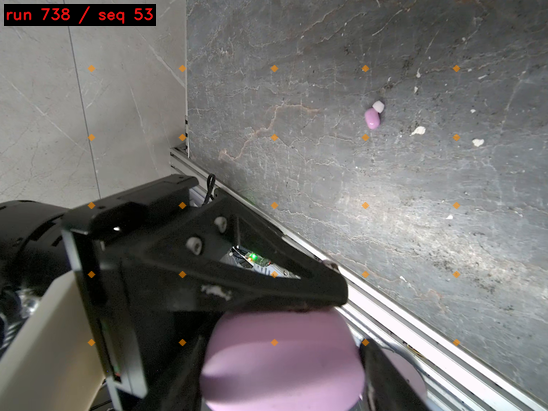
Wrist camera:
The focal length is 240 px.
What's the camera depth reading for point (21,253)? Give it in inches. 5.0
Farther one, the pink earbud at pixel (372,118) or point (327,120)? point (327,120)
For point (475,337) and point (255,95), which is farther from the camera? point (255,95)
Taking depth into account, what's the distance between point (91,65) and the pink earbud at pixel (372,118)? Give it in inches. 21.3
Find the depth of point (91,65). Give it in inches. 19.4
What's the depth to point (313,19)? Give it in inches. 12.1
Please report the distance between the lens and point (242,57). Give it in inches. 16.1
